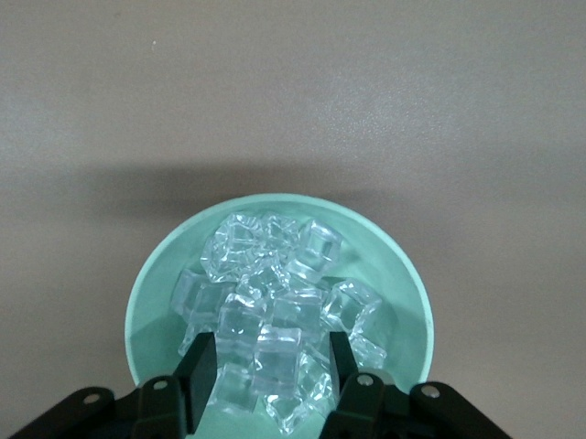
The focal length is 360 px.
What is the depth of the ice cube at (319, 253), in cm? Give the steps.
Physical size ≈ 2.2 cm
Endpoints: (299, 244), (336, 261)
Size in pixels = sqrt((336 - 299)^2 + (261 - 244)^2) = 41 px
Depth = focal length * physical size / size in pixels = 360 * 2.2 / 41 = 19.3 cm
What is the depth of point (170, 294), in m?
0.178
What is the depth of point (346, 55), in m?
0.181
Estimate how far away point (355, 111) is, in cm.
18.6
